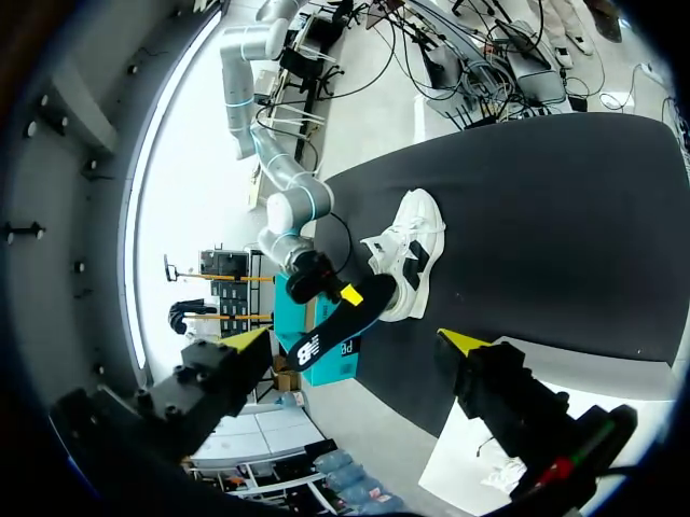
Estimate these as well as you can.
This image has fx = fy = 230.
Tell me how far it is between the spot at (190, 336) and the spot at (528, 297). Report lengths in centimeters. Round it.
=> Somewhere around 390 centimeters.
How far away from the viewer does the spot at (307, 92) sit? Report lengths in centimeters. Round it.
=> 315 centimeters from the camera.
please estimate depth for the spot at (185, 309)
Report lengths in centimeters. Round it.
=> 209 centimeters or so.
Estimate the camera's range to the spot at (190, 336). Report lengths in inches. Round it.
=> I'd estimate 107 inches.
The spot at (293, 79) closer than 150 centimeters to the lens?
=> No
